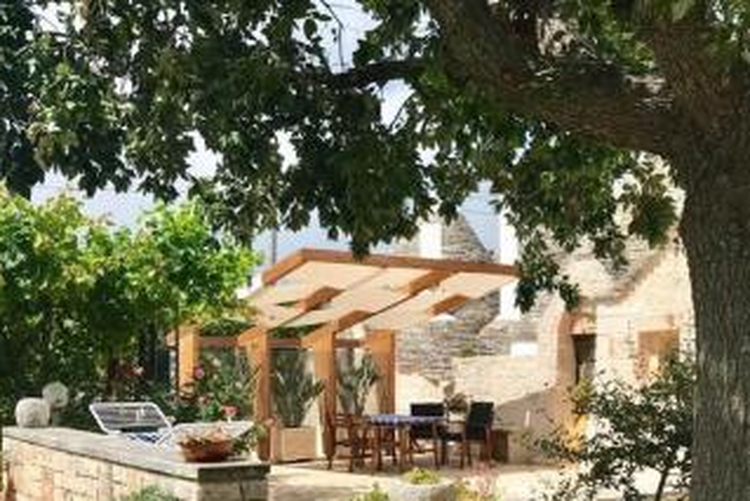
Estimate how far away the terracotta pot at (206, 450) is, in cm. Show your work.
Edges: (180, 450), (233, 449)
True span ~ 30.0 cm
Span in pixels = sqrt((233 - 180)**2 + (450 - 449)**2) = 53 px
Focal length ~ 990 px
Distance from the camera = focal length * true span / span in pixels = 990 * 30.0 / 53 = 560.4 cm
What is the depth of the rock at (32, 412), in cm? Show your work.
Edges: (14, 412), (50, 412)
True span ~ 32.8 cm
Span in pixels = 50 - 14 = 36 px
Distance from the camera = focal length * true span / span in pixels = 990 * 32.8 / 36 = 902.0 cm
